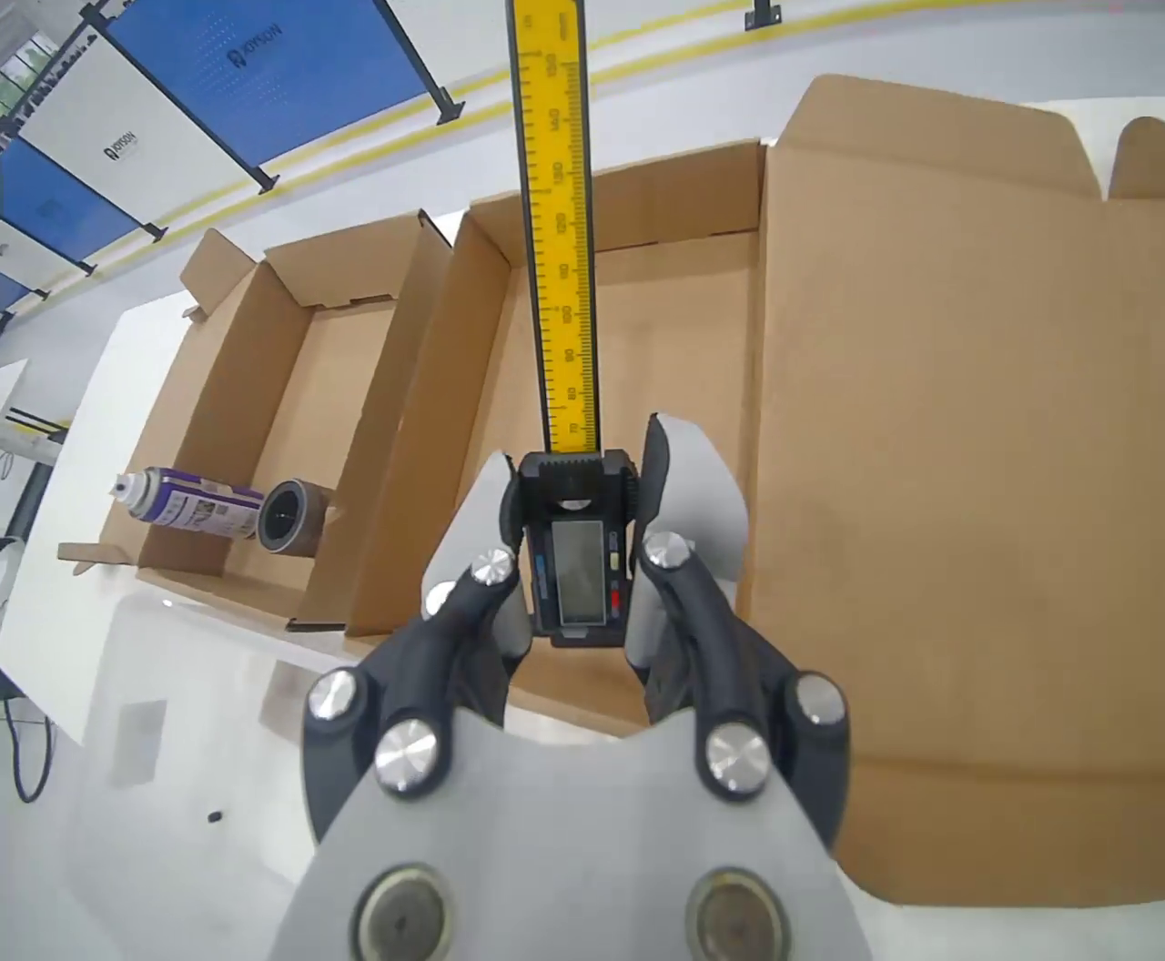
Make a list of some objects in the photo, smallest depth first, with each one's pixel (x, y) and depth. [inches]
1. open cardboard box: [920, 339]; 7.8 in
2. gray tape roll: [291, 519]; 11.9 in
3. purple white spray can: [173, 498]; 12.6 in
4. open cardboard box: [301, 361]; 17.6 in
5. white partition panel: [458, 40]; 71.6 in
6. blue partition panel: [269, 78]; 79.4 in

